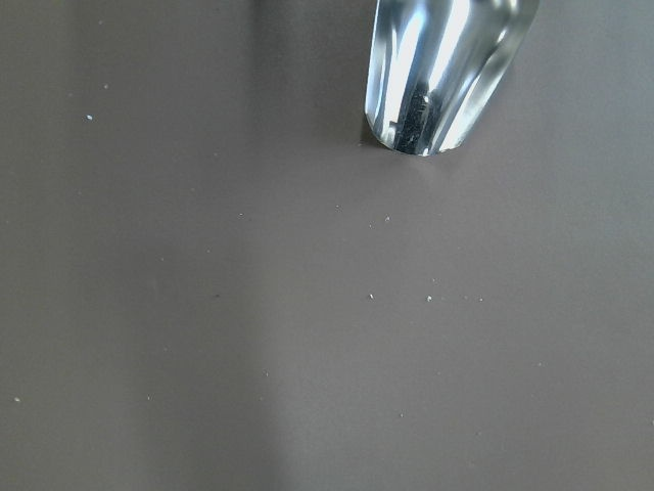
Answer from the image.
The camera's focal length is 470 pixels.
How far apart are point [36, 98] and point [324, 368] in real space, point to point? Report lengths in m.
0.266 metres
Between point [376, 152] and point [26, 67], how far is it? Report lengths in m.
0.241 metres
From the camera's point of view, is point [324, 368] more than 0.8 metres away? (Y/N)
N
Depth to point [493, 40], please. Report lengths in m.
0.297 metres
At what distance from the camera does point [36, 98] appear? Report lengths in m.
0.314 metres
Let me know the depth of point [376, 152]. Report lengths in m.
0.324 metres
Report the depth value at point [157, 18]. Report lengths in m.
0.314 metres
